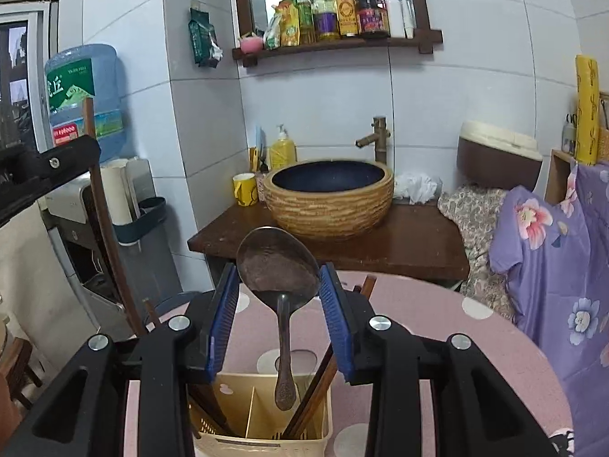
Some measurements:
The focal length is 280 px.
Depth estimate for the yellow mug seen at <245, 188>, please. 100.8 cm
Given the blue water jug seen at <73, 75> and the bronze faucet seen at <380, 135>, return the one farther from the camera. The bronze faucet
